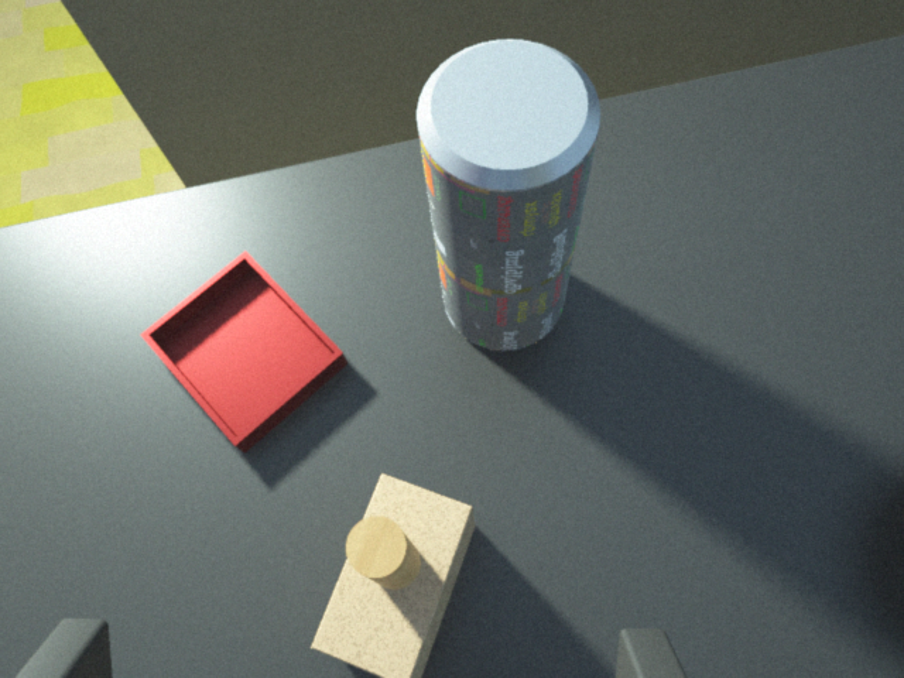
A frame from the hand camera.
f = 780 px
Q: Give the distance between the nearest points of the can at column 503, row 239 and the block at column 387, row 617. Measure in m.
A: 0.071 meters
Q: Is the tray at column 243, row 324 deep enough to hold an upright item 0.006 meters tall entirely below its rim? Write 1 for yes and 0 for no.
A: 1
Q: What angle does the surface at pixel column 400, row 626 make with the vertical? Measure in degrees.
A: 90 degrees
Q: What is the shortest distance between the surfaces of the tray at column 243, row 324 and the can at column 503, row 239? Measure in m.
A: 0.048 meters
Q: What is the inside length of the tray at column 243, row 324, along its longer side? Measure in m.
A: 0.063 meters
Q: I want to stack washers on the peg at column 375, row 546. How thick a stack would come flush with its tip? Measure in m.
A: 0.047 meters
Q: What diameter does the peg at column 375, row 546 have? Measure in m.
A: 0.017 meters
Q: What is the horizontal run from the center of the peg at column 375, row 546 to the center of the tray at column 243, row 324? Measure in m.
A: 0.118 meters
